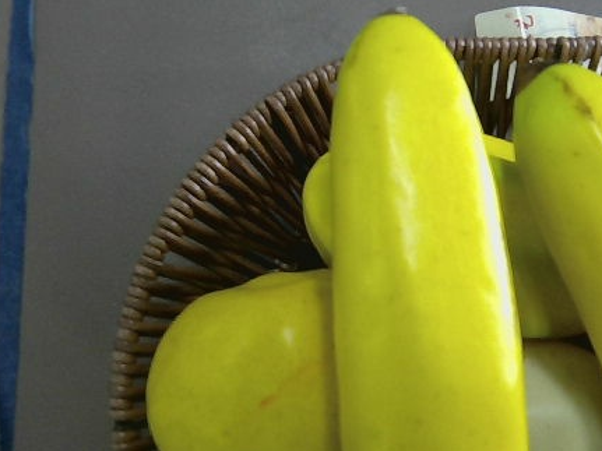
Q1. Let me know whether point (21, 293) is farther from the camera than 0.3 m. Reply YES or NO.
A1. NO

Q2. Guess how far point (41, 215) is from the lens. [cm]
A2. approx. 24 cm

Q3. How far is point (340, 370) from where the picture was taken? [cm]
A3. approx. 14 cm

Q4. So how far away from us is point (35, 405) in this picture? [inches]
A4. approx. 9 in

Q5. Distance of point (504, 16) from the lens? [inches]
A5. approx. 10 in

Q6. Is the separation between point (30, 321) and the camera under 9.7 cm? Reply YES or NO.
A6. NO

